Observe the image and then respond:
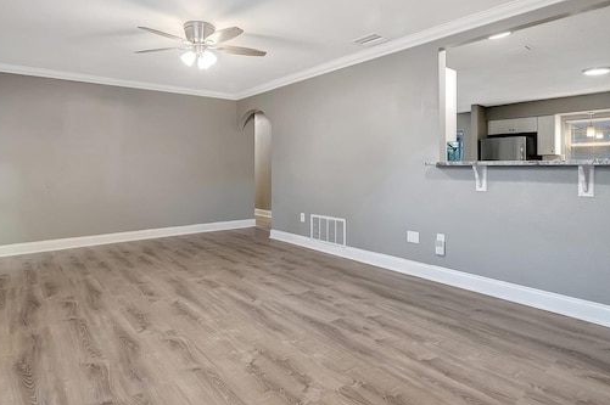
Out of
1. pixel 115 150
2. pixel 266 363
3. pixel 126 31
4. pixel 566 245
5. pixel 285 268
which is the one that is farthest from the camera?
pixel 115 150

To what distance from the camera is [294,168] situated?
5715 millimetres

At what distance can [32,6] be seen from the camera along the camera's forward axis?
3.06 metres

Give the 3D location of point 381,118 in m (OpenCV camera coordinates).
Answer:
(0.87, -0.96, 4.23)

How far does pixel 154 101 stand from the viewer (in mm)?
6119

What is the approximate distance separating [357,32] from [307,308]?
8.63 feet

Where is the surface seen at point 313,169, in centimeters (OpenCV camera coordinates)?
(13, -47, 535)

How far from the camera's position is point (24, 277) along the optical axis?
13.3 feet

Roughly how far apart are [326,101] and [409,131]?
146 cm

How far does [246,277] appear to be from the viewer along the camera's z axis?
399 centimetres

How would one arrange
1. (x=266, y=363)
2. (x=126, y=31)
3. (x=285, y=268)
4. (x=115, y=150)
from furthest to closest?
(x=115, y=150) > (x=285, y=268) > (x=126, y=31) > (x=266, y=363)

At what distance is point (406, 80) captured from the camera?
3.91 metres

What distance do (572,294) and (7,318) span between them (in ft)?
14.0

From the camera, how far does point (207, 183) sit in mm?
6759

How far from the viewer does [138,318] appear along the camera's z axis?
2.94m

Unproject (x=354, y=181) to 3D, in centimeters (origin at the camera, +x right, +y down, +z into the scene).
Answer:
(62, -26, 467)

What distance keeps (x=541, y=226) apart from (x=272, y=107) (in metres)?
4.25

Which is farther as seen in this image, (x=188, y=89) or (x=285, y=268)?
(x=188, y=89)

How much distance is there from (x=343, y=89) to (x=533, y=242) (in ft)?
9.06

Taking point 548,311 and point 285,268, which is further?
point 285,268

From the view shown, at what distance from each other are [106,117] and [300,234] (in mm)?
3409

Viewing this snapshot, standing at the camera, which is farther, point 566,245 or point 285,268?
point 285,268

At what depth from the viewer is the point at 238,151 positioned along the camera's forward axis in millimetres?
7078
